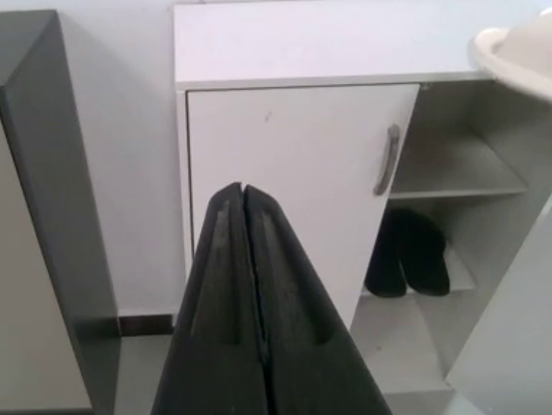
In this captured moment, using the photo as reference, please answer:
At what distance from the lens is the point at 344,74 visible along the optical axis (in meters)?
0.506

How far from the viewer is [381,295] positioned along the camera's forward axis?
0.805 m

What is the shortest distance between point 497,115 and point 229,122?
0.487 m

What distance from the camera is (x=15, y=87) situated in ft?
1.565

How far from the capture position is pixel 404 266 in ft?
2.797

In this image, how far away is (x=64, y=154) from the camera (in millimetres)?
662

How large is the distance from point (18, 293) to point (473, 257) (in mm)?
741

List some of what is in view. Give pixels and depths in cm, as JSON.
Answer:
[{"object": "shelves", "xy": [451, 179], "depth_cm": 74.0}]

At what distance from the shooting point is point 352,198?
60.7cm

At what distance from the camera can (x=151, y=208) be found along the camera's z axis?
0.895 metres

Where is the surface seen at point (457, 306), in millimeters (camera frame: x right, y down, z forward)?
(327, 183, 910)

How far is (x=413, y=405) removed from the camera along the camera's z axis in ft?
3.267

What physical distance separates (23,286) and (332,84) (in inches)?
18.94

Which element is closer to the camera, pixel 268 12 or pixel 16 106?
pixel 16 106

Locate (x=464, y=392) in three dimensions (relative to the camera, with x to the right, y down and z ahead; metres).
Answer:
(0.341, 0.341, 0.907)

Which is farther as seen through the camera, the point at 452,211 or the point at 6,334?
the point at 452,211

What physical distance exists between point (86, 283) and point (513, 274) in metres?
0.680

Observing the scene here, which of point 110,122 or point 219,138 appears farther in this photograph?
point 110,122
